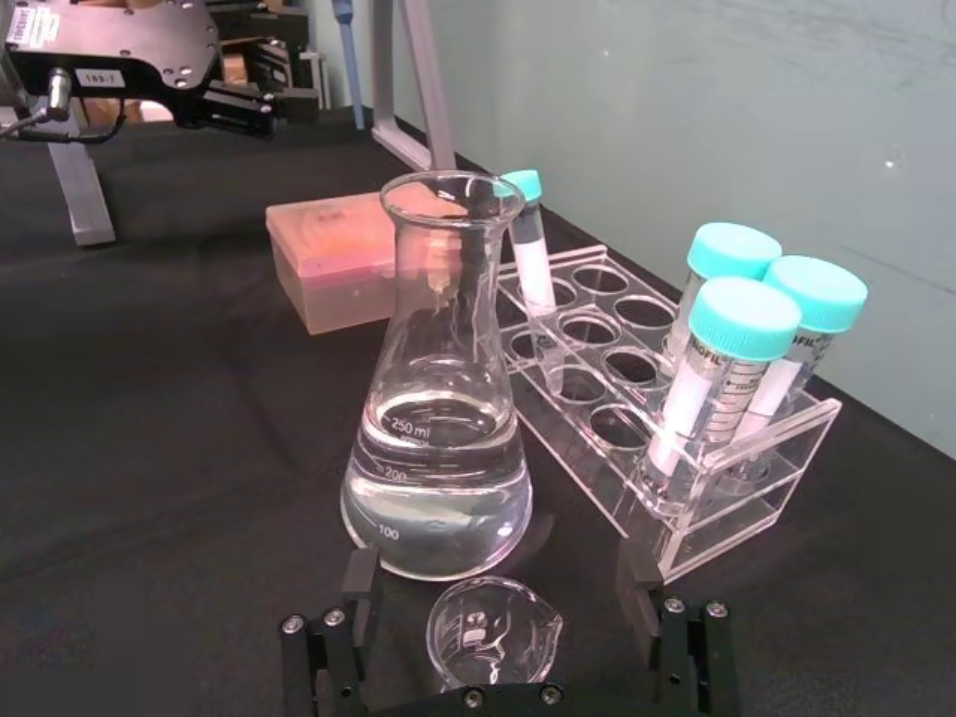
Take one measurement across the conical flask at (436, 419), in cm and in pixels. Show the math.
Physical size: about 15.7 cm
Edges: (436, 172), (436, 580)
Size in pixels = 580 - 172 = 408 px
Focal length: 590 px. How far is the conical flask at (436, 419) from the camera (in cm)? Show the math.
Depth = focal length * physical size / size in pixels = 590 * 15.7 / 408 = 22.7 cm
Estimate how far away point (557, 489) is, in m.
0.288
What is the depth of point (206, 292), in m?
0.405
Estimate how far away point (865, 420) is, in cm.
34.5
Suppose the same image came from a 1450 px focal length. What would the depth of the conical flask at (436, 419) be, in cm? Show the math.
Depth = focal length * physical size / size in pixels = 1450 * 15.7 / 408 = 55.8 cm
